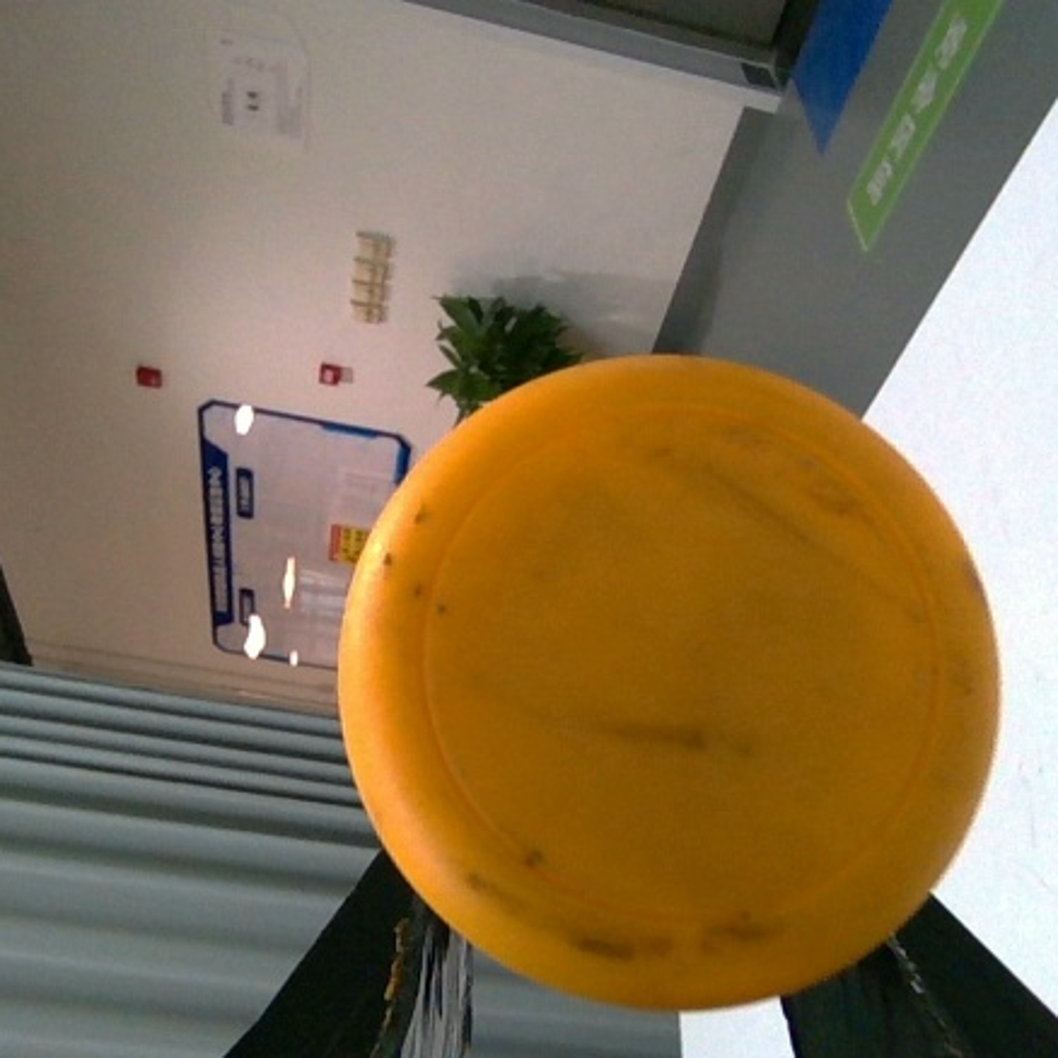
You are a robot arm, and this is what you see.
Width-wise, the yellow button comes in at 0.046 m.
